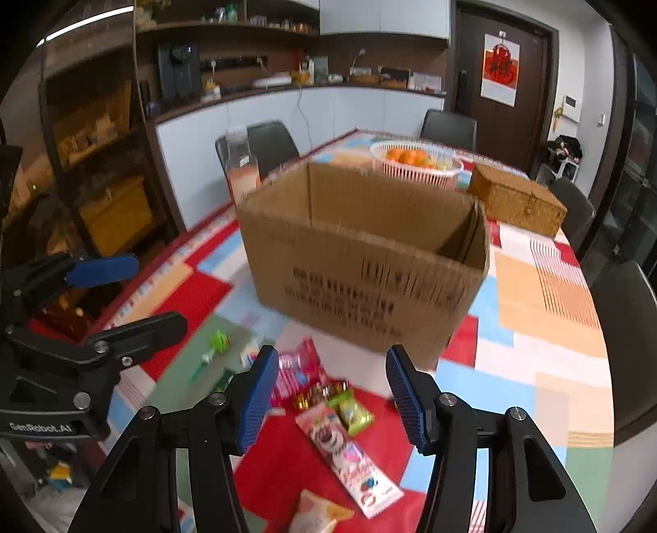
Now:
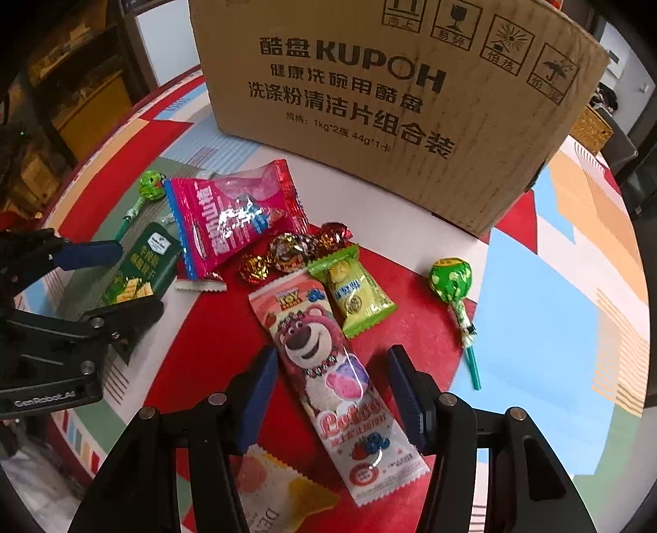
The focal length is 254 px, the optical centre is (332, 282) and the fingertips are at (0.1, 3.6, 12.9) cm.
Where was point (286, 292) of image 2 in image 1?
[317, 416]
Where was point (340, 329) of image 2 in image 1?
[346, 431]
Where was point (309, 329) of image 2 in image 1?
[330, 433]
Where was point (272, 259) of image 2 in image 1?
[310, 399]
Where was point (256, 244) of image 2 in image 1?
[302, 392]
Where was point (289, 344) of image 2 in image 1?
[322, 440]
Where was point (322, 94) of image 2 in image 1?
[331, 304]
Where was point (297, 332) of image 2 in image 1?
[325, 435]
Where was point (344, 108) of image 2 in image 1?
[343, 313]
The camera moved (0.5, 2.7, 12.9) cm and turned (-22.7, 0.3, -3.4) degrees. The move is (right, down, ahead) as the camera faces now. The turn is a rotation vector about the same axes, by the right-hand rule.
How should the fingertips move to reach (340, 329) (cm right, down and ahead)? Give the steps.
Match in image 1: (346, 431)
Lens distortion: too large to triangulate
Depth by eye ≈ 12.1 cm
Right of the camera = (x - centre x) * depth / focal length = (340 - 332) * 12.1 / 254 = 0.4 cm
Down from the camera = (y - centre y) * depth / focal length = (329 - 282) * 12.1 / 254 = 2.2 cm
From the fingertips = (right, down, depth) - fingertips = (0.4, 2.2, 12.1) - (0.1, 3.6, 12.9) = (0.3, -1.4, -0.8) cm
Would closing now pinch that exact spot? maybe
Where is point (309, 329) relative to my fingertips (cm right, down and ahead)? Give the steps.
Match in image 1: (330, 433)
Lens distortion: too large to triangulate
Depth by eye ≈ 11.8 cm
Right of the camera = (x - centre x) * depth / focal length = (309 - 332) * 11.8 / 254 = -1.1 cm
Down from the camera = (y - centre y) * depth / focal length = (329 - 282) * 11.8 / 254 = 2.2 cm
From the fingertips = (right, down, depth) - fingertips = (-1.1, 2.2, 11.8) - (0.1, 3.6, 12.9) = (-1.2, -1.4, -1.1) cm
Would closing now pinch that exact spot? maybe
